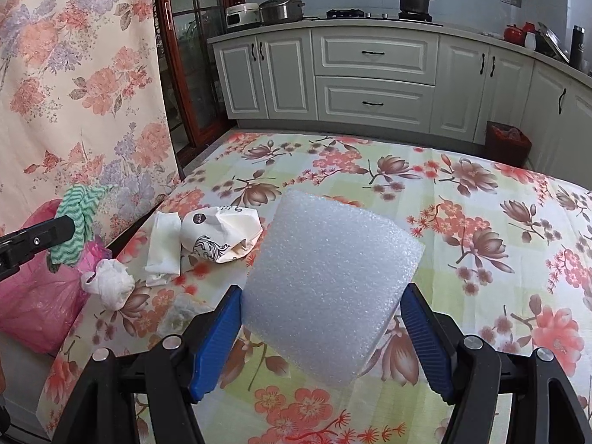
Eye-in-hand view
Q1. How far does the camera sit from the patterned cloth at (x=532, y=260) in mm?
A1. 234 millimeters.

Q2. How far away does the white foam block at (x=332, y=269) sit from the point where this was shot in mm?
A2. 103 millimeters.

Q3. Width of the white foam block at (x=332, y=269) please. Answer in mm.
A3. 61 millimeters.

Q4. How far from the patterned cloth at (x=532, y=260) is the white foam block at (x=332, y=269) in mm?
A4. 271 millimeters.

